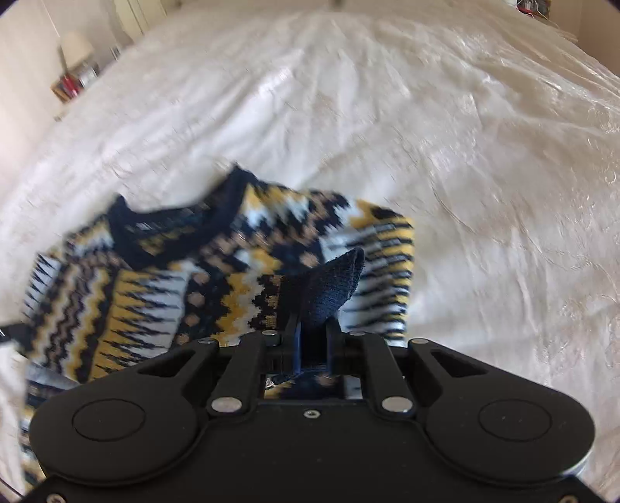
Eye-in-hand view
I need to know: is pixel (443, 159) over 30 centimeters from the camera?
[A] No [B] Yes
-> A
how far away is pixel (457, 144) from the camera in this shot
[A] 48.2 centimeters [B] 23.1 centimeters [C] 100.5 centimeters [D] 209.5 centimeters
-> B
Tell me how far into the scene pixel (524, 200) sits, measured from the camera.
[A] 18.0 centimeters [B] 33.7 centimeters
-> A
Checking: how far is pixel (382, 259) from my camera right now?
[A] 35.4 centimeters [B] 18.7 centimeters [C] 9.9 centimeters [D] 67.0 centimeters
-> B
I'd like the distance from the camera to pixel (146, 203).
[A] 26.9 centimeters [B] 51.2 centimeters [C] 14.1 centimeters
-> A
